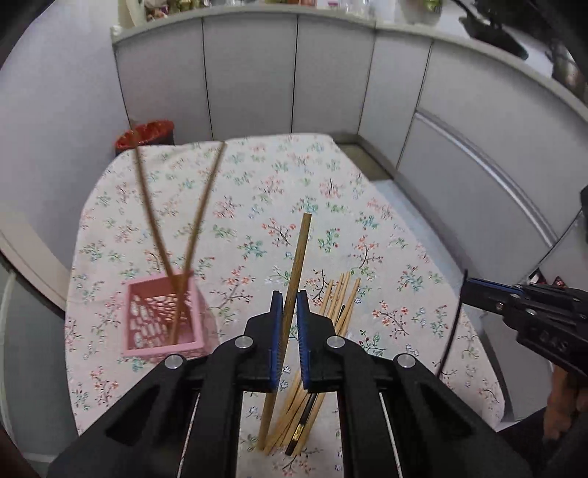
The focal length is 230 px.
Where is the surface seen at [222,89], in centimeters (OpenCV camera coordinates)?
(-29.8, -67.8, 80.3)

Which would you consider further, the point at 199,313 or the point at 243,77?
the point at 243,77

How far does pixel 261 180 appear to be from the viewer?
1.426 feet

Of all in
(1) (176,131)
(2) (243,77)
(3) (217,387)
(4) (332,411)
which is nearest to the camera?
(3) (217,387)

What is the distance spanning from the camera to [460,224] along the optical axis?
0.651 m

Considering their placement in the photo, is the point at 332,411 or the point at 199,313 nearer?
the point at 199,313

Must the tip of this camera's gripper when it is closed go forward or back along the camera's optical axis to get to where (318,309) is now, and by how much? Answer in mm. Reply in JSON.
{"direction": "forward", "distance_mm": 146}

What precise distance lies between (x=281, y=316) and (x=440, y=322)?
0.279 m

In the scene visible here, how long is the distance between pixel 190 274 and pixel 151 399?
0.479 ft

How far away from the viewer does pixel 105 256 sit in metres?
0.297

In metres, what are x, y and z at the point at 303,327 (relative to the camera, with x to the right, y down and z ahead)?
(0.006, 0.036, 0.091)

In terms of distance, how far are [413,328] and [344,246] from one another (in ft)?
0.531

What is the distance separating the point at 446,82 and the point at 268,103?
784 mm

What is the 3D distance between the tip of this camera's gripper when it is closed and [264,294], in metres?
0.164

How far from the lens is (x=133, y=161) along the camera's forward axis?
0.433 meters

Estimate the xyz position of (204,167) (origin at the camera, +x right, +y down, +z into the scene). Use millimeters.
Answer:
(-188, -167, 457)

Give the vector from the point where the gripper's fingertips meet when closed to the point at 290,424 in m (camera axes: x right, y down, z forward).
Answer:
(0.001, 0.155, 0.051)

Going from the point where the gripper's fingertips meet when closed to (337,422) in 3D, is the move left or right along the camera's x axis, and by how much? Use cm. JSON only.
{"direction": "right", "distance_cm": 5.2}

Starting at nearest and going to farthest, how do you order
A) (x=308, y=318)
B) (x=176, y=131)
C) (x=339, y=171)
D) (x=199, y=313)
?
(x=308, y=318) < (x=199, y=313) < (x=339, y=171) < (x=176, y=131)

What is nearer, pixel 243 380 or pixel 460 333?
pixel 243 380

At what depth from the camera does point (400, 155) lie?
0.893 metres

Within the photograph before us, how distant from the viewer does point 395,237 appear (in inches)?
14.03

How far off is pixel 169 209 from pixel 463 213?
879 mm

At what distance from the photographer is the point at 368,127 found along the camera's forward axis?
1061mm

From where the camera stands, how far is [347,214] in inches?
15.33

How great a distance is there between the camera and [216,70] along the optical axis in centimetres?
72.1

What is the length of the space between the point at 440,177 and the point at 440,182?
0.019 metres
